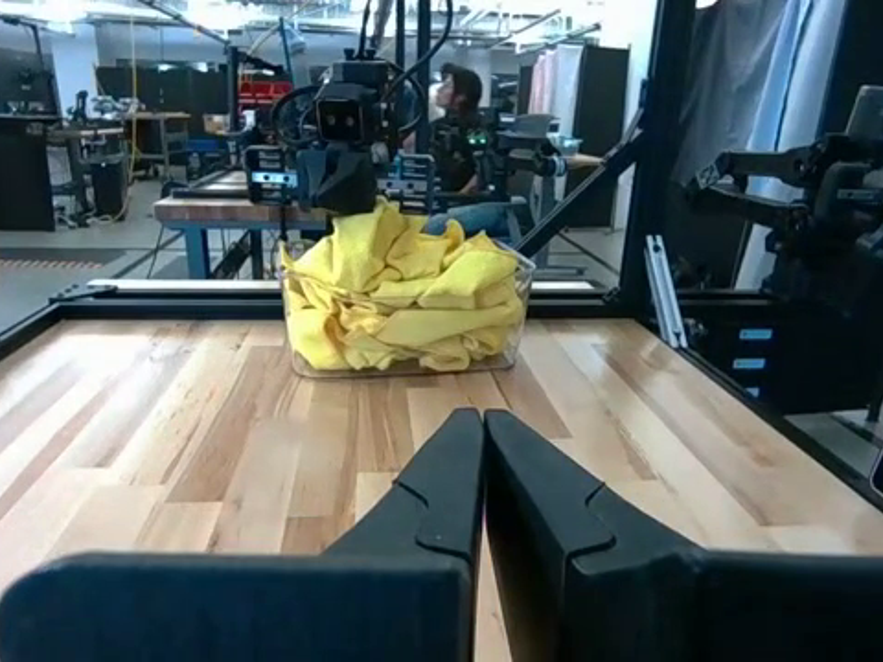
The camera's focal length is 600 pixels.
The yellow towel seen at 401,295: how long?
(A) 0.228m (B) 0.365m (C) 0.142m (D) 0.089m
A

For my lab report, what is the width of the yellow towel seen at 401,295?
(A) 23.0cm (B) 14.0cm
B

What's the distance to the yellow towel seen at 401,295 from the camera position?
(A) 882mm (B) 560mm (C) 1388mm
B

